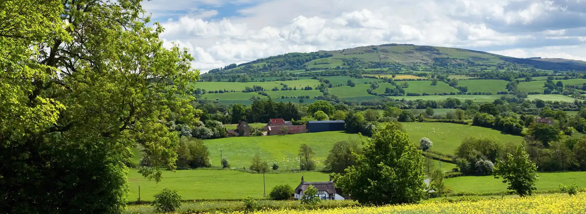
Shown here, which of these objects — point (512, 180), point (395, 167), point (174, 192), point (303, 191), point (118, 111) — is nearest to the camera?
point (118, 111)

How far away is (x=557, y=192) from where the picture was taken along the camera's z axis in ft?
190

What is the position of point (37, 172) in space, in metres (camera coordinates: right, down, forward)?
(-12.15, 3.12, 23.09)

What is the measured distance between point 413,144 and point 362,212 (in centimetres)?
1709

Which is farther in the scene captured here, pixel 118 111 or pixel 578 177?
pixel 578 177

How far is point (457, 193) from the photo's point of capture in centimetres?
6575

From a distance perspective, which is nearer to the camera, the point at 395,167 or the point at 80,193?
the point at 80,193

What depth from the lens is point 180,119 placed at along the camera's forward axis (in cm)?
2478

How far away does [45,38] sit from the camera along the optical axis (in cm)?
1706

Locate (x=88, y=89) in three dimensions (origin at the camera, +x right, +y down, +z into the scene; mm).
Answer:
(-9079, -776, 21507)

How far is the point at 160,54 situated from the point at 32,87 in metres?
5.84

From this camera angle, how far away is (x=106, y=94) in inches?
845

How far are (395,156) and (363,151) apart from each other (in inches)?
126

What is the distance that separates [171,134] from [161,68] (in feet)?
11.1

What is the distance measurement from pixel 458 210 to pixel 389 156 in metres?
14.6

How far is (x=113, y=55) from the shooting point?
22208 mm

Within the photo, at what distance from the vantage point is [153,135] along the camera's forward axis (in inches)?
918

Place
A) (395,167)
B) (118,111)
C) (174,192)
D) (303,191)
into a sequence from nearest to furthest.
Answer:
(118,111), (395,167), (174,192), (303,191)

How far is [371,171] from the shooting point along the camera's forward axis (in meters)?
32.9

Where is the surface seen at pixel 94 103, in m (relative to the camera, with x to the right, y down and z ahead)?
(-8.78, -0.15, 21.44)

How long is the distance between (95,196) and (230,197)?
137 feet

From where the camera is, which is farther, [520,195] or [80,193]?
[520,195]

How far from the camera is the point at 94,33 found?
23025 millimetres
